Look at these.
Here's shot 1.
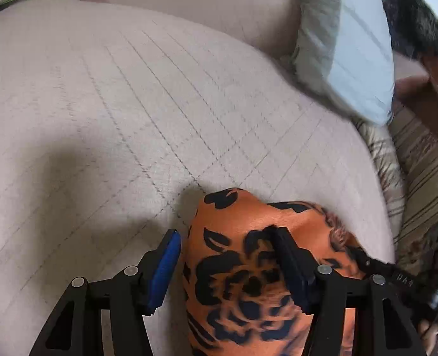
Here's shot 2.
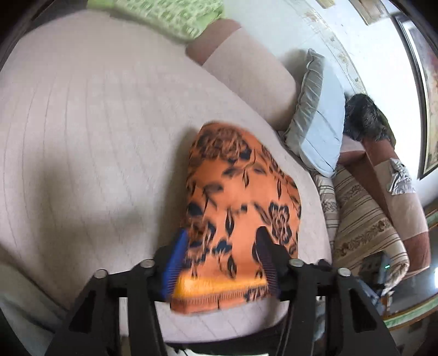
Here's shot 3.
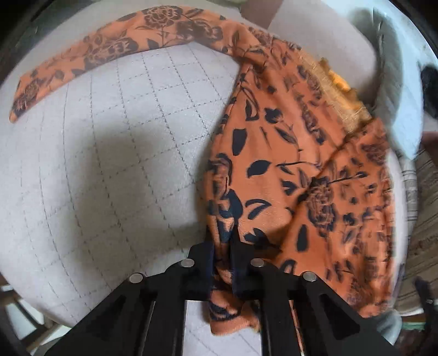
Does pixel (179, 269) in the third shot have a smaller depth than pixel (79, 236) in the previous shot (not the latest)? yes
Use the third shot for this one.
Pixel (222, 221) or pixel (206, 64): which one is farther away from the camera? pixel (206, 64)
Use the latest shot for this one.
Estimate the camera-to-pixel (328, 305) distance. 43 mm
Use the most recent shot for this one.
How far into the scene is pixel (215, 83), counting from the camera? 191 mm
